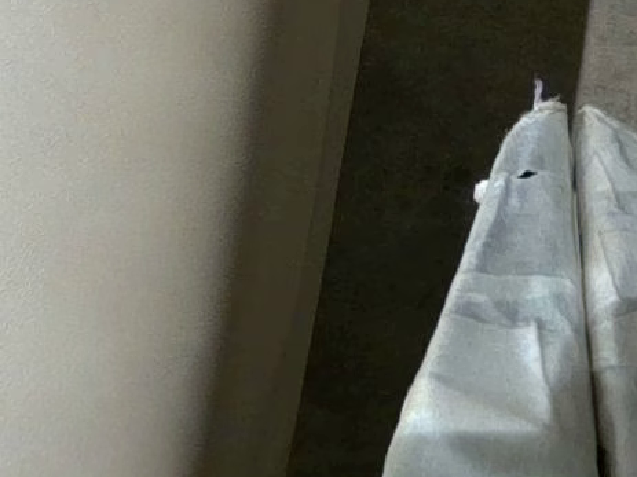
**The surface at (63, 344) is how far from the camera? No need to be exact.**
181 mm

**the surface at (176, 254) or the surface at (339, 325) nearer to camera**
The surface at (176, 254)

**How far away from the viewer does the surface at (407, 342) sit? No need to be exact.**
597 mm

